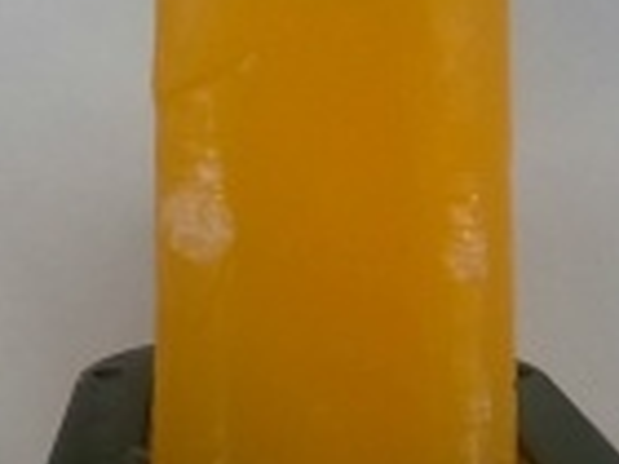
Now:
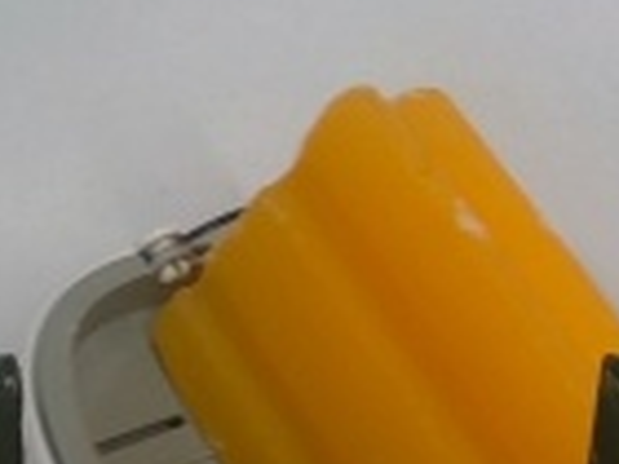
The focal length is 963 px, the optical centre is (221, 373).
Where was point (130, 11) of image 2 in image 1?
out of view
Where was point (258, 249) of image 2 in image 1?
moved
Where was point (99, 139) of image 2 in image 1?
out of view
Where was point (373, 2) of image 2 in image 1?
out of view
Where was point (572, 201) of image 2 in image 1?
out of view
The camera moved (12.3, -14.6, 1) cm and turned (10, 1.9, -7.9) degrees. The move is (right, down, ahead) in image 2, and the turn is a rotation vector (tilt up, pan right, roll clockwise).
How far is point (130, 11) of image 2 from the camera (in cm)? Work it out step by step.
Match in image 1: out of view, so can't triangulate
Depth by eye ≈ 25.4 cm
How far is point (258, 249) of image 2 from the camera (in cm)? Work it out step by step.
Match in image 1: it moved, so can't triangulate
Depth by eye ≈ 16.8 cm
